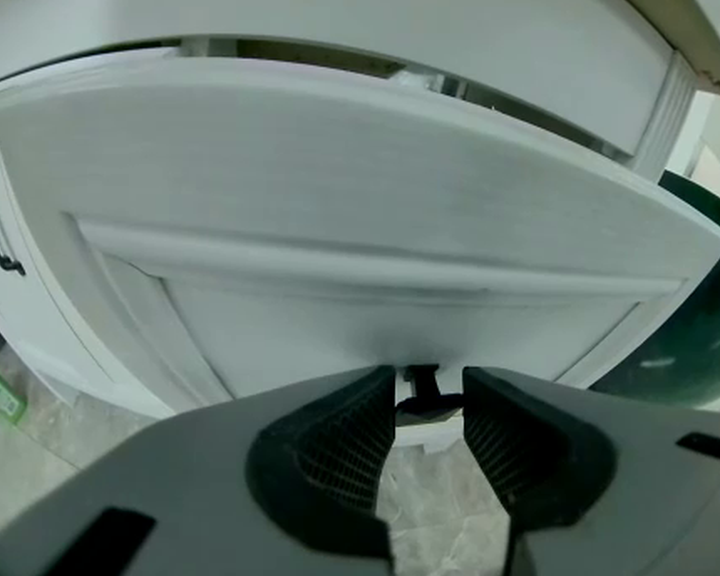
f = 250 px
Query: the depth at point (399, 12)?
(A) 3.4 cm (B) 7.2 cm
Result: B
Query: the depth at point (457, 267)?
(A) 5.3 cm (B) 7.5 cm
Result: B
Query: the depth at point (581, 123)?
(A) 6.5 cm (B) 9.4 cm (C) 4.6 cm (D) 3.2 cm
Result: B
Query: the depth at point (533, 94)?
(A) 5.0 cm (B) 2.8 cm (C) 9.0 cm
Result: C
